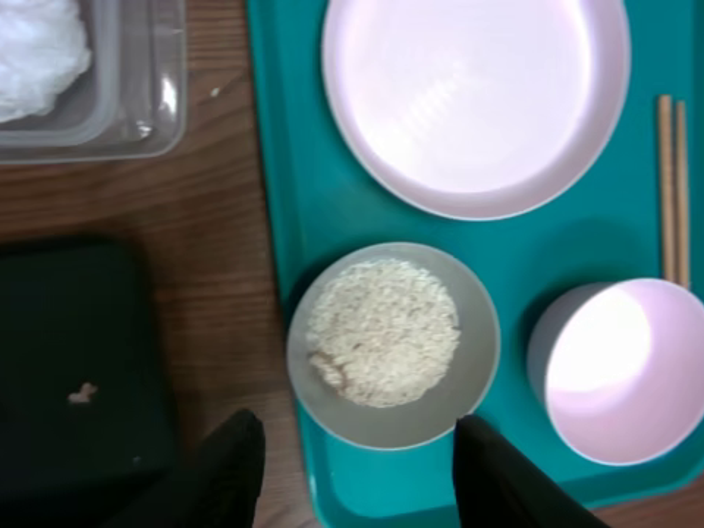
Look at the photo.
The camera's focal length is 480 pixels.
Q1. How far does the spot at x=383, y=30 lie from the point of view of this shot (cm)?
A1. Roughly 28.2 cm.

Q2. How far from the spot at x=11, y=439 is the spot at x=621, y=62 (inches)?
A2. Somewhere around 17.1 in.

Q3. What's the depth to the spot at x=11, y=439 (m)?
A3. 0.287 m, roughly.

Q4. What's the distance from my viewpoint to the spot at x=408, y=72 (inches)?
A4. The camera is 11.3 in from the spot at x=408, y=72.

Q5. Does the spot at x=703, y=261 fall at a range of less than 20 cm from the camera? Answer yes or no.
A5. no

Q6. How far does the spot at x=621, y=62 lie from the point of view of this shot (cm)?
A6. Maybe 28.5 cm.

